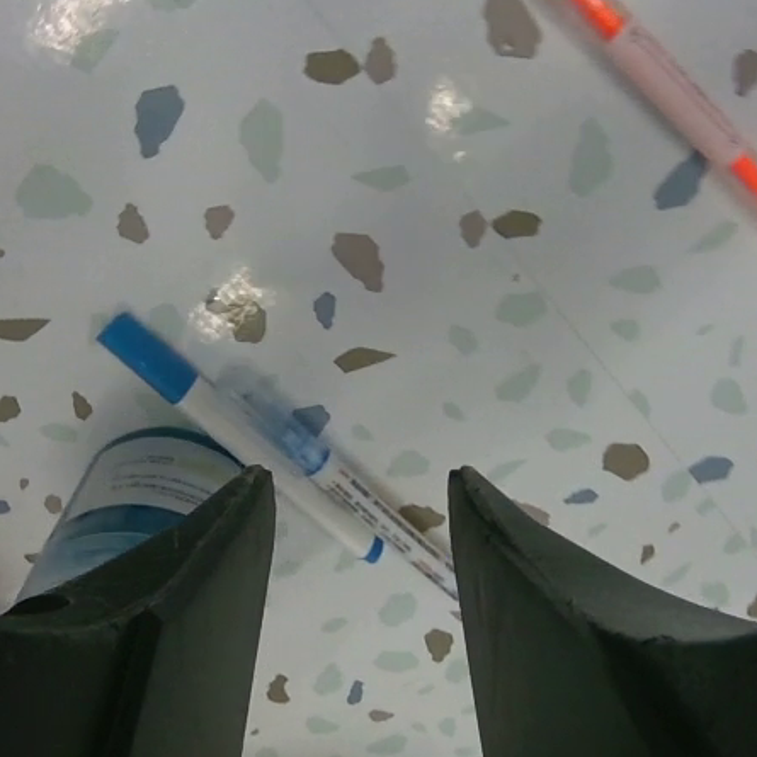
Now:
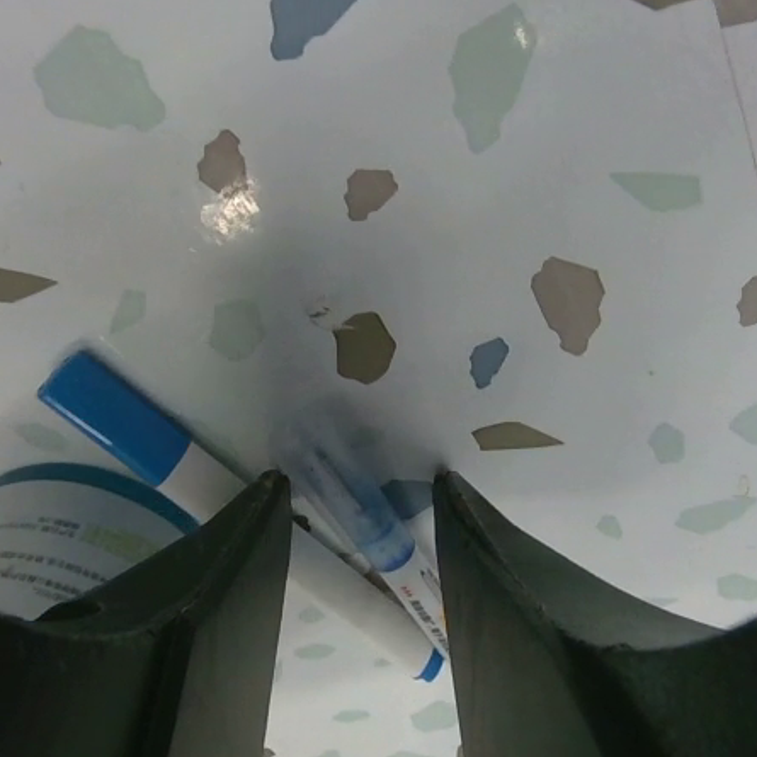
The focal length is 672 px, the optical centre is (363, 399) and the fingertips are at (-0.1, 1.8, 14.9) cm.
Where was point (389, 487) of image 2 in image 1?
[296, 413]
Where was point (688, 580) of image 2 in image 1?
[527, 442]
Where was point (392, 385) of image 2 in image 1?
[272, 340]
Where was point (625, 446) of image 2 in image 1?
[436, 348]
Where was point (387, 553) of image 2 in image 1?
[308, 459]
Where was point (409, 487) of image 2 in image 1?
[309, 411]
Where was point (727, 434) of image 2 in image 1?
[497, 323]
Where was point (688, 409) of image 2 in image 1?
[464, 311]
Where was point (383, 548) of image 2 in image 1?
[304, 455]
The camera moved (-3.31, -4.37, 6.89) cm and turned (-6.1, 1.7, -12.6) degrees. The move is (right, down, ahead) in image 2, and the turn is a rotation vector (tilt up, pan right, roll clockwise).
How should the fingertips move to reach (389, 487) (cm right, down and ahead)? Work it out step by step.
Same point in image 1: (296, 413)
Lens distortion: small
With the camera's turn undone = (296, 413) rotated by (6.1, -1.7, 12.6) degrees = (282, 324)
Disparity in y = 324 - 487 = -163 px
Pixels from centre = 324 - 399 = -75 px
Depth = (focal length * move down - pixels from centre * move ahead) / disparity = (672 * (-4.37) - (-75) * 6.89) / (-163) = (-2936.64 - (-516.75)) / (-163) = -2419.89 / (-163) = 14.8 cm
Right of the camera = (x - centre x) * depth / focal length = (389 - 363) * 14.8 / 672 = 0.6 cm
Down from the camera = (y - centre y) * depth / focal length = (487 - 399) * 14.8 / 672 = 1.9 cm
From the fingertips = (right, down, depth) - fingertips = (0.6, 1.9, 14.8) - (-0.1, 1.8, 14.9) = (0.7, 0.1, -0.1) cm
Between the fingers? yes
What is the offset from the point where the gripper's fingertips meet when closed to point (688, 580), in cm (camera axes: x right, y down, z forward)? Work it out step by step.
Same point in image 1: (527, 442)
Lens distortion: small
With the camera's turn undone = (527, 442) rotated by (6.1, -1.7, 12.6) degrees = (500, 403)
Disparity in x = 500 - 688 = -188 px
Pixels from centre = 500 - 363 = 137 px
Depth = (focal length * move right - pixels from centre * move ahead) / disparity = (672 * (-3.31) - 137 * 6.89) / (-188) = (-2224.32 - 943.93) / (-188) = -3168.25 / (-188) = 16.9 cm
Right of the camera = (x - centre x) * depth / focal length = (688 - 363) * 16.9 / 672 = 8.2 cm
Down from the camera = (y - centre y) * depth / focal length = (580 - 399) * 16.9 / 672 = 4.6 cm
From the fingertips = (right, down, depth) - fingertips = (8.2, 4.6, 16.9) - (-0.1, 1.8, 14.9) = (8.3, 2.8, 2.0) cm
Between the fingers? no
